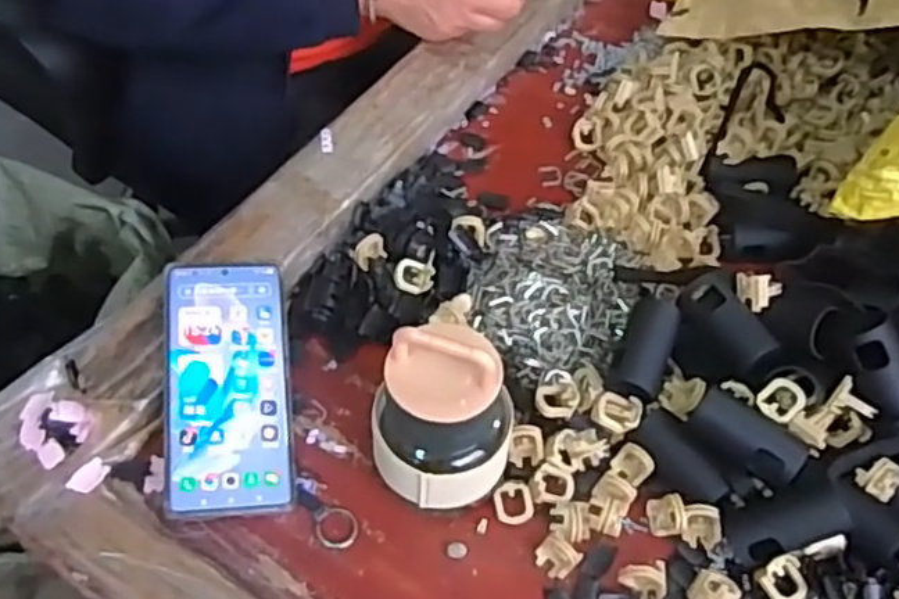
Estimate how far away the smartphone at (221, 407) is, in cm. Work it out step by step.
Edges: (229, 265), (229, 516)
True size across the line of sight: about 15.7 cm
Size in pixels = 516 - 265 = 251 px
Focal length: about 830 px
Distance from the camera = focal length * true size / size in pixels = 830 * 15.7 / 251 = 51.9 cm
